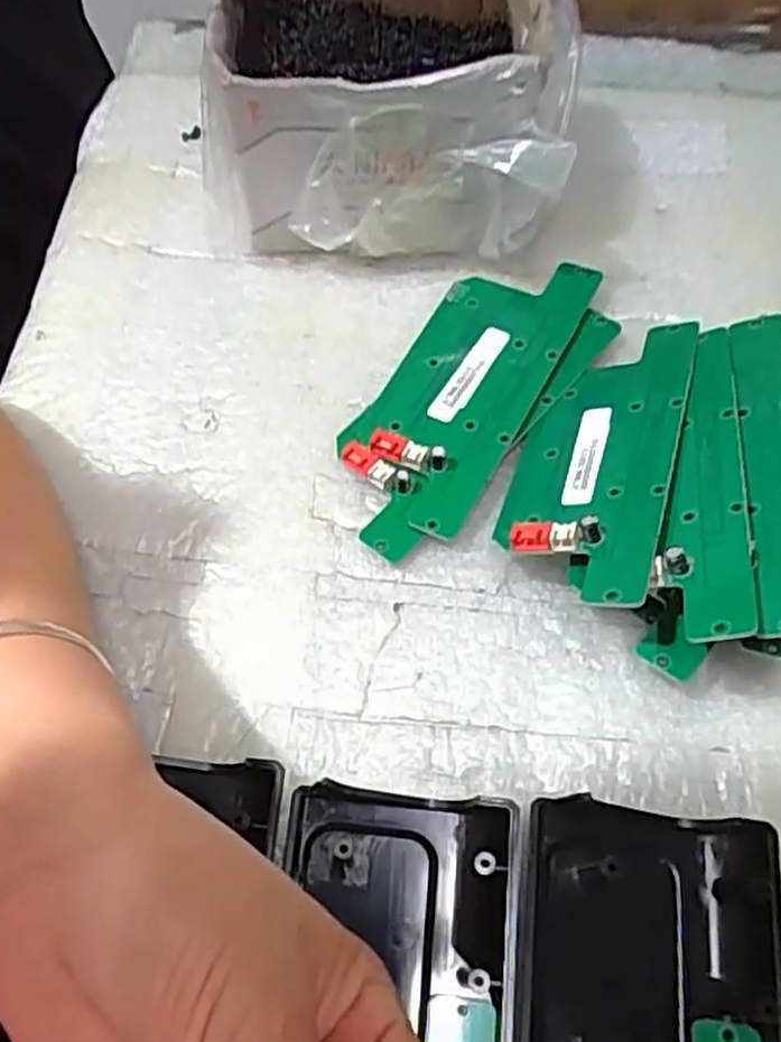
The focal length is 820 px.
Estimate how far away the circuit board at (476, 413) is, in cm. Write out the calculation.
Edges: (580, 266), (362, 542)
Actual size ≈ 13.8 cm
Apparent size = √((580 - 362)² + (542 - 266)²) = 352 px
Depth = focal length × actual size / apparent size = 820 × 13.8 / 352 = 32.1 cm
